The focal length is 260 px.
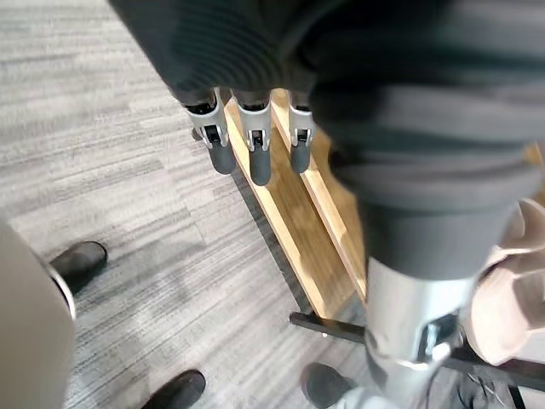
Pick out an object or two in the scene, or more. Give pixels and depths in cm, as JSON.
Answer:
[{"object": "grey carpeted floor", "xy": [129, 170], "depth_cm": 54.1}]

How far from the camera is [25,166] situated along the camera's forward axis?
17.87 inches

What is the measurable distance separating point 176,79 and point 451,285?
0.287 ft

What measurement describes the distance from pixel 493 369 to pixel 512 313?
0.250 feet

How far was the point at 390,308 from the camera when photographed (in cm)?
7.2

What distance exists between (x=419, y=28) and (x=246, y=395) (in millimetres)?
706

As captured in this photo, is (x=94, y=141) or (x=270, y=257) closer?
(x=94, y=141)

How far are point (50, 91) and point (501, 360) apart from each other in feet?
2.712

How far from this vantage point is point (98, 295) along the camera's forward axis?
1.550 feet

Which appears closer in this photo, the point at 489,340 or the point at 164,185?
the point at 489,340

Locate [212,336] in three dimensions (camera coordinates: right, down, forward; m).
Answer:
(-0.147, 0.274, 0.565)

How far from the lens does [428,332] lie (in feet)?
0.232

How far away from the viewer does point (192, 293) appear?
560mm

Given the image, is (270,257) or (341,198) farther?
(270,257)

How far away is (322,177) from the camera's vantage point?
1.453ft

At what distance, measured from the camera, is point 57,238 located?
1.501ft

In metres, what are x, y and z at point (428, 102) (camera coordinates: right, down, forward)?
(0.024, -0.018, 0.042)

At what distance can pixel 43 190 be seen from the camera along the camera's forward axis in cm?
46.1
